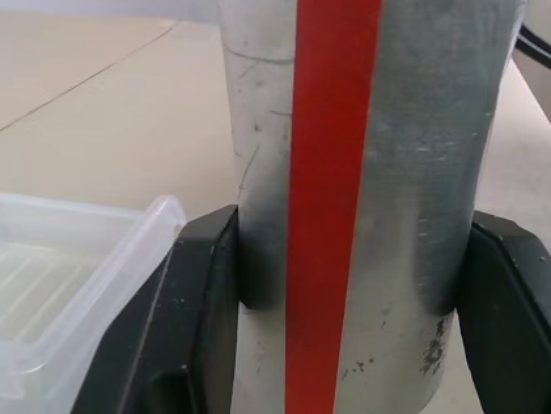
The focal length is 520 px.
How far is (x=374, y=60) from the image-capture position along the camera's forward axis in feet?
0.205

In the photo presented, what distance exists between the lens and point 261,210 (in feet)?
0.261

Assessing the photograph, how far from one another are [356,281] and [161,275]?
29 mm

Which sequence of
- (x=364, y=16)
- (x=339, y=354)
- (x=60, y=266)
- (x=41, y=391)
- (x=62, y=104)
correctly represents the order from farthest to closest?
(x=62, y=104), (x=60, y=266), (x=41, y=391), (x=339, y=354), (x=364, y=16)

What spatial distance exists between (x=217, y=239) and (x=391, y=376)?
0.039 metres

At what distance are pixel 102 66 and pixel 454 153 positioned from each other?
0.506m

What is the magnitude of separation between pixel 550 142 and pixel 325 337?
33.7 cm

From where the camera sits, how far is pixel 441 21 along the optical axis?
0.062 m

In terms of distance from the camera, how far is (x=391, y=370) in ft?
0.290

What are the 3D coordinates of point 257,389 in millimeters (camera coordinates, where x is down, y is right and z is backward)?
(35, -3, -101)

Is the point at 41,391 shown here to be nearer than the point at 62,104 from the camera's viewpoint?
Yes

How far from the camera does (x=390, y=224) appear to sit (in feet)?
0.240

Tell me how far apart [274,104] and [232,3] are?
1.5 centimetres

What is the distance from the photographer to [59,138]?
1.214 ft

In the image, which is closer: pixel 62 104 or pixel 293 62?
pixel 293 62

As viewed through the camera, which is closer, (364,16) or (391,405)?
(364,16)

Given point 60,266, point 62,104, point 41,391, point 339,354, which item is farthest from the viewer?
point 62,104

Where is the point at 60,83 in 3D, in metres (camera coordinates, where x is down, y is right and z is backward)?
(-0.113, -0.193, -0.470)

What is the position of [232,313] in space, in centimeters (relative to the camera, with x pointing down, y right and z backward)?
(1.8, -0.7, -8.8)

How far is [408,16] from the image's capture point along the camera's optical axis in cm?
6.1

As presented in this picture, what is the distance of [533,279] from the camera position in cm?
7.0

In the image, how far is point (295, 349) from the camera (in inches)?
3.48
